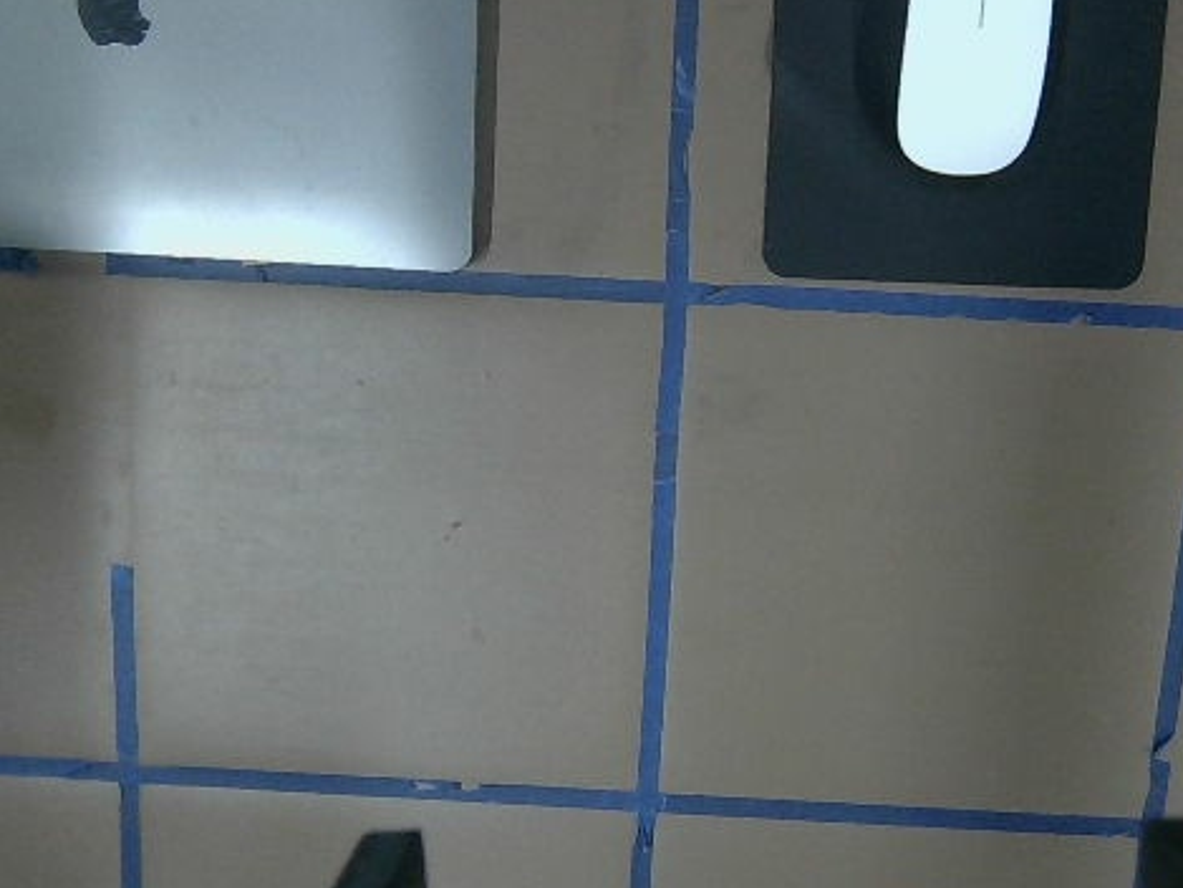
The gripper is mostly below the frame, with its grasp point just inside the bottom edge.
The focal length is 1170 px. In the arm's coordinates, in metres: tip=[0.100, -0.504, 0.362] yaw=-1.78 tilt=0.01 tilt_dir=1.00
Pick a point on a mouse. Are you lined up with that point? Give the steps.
Mouse: at (977, 31)
Where the gripper would land: (729, 470)
Offset right in the picture ≈ 0.103 m
Offset up in the picture ≈ 0.181 m
Picture right, in the arm's axes = (cos(yaw), sin(yaw)) = (cos(-1.78), sin(-1.78)) = (-0.208, -0.978)
Picture up, in the arm's axes = (-sin(yaw), cos(yaw)) = (0.978, -0.208)
Move = offset right × picture right + offset up × picture up = 0.103 × (-0.208, -0.978) + 0.181 × (0.978, -0.208) = (0.156, -0.138) m
Target = tip + move = (0.100, -0.504) + (0.156, -0.138) = (0.256, -0.642) m
Distance to move = √(0.156² + (-0.138)²) = 0.208 m
Lined up (within 0.02 m)? 0.208 ≥ 0.02, so no
